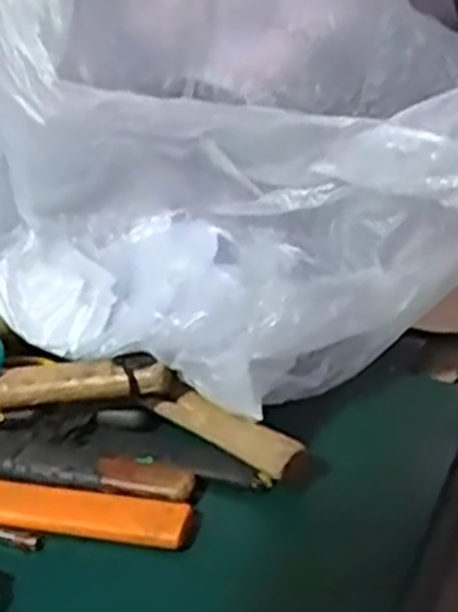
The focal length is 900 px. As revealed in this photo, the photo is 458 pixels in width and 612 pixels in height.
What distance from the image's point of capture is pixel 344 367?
527 mm

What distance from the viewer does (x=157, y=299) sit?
52.0cm

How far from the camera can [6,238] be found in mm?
577

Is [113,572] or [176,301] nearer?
[113,572]

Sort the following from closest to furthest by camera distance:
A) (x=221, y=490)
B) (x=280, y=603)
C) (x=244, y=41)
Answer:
(x=280, y=603)
(x=221, y=490)
(x=244, y=41)

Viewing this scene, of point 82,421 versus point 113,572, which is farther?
point 82,421

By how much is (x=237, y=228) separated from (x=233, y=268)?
1.24 inches

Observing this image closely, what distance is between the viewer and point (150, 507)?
46.3 centimetres

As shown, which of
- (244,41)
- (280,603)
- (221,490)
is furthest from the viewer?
(244,41)

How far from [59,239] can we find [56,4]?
0.148 metres

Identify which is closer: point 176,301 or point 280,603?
point 280,603

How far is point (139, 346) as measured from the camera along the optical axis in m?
0.491

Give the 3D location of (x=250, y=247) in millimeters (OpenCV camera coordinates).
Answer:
(13, -34, 543)

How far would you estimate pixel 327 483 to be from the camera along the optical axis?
487 millimetres

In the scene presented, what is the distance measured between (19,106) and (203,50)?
11.1 centimetres

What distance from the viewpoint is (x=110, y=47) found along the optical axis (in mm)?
534

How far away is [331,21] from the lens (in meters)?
0.549

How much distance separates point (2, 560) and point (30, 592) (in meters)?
0.026

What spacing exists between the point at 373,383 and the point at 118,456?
160mm

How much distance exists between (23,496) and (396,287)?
232mm

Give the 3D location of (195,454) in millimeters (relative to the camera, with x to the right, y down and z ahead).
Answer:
(-18, 82, 489)

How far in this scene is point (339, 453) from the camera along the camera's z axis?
50.0 cm

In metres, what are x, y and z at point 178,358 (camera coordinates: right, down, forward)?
(-0.027, 0.029, 0.485)
